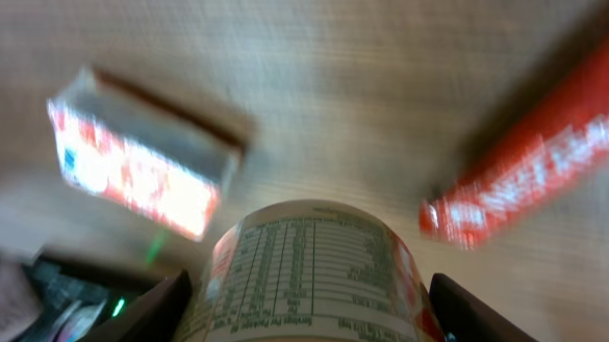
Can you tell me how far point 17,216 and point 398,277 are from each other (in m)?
0.415

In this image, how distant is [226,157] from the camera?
0.151 m

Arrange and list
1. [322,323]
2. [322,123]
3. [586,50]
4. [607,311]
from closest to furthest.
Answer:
[322,323] → [586,50] → [322,123] → [607,311]

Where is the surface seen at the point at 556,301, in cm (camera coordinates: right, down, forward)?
(14.0, 7.3, 18.5)

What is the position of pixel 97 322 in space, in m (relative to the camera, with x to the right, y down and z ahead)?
(-0.223, 0.163, 0.365)

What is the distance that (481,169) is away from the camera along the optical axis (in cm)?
11.4

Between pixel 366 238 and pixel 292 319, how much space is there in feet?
0.100

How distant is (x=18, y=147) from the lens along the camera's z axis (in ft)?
0.723

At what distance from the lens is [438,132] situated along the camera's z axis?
11.8 cm

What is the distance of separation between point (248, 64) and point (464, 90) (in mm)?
72

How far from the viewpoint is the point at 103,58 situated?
0.136m

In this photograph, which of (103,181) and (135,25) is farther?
(103,181)

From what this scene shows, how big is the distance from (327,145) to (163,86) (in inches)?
2.81

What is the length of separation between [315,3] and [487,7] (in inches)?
1.78

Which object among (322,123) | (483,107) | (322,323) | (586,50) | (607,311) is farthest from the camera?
(607,311)

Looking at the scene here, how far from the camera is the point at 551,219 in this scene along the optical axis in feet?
0.445

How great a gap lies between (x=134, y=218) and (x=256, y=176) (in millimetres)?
144

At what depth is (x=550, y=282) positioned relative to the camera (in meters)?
0.172

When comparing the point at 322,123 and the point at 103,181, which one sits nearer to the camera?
the point at 322,123

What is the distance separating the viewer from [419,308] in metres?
0.074

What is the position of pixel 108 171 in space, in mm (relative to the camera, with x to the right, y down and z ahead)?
(-85, 0, 148)

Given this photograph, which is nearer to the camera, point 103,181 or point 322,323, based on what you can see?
point 322,323

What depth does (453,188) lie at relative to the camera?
0.127 meters
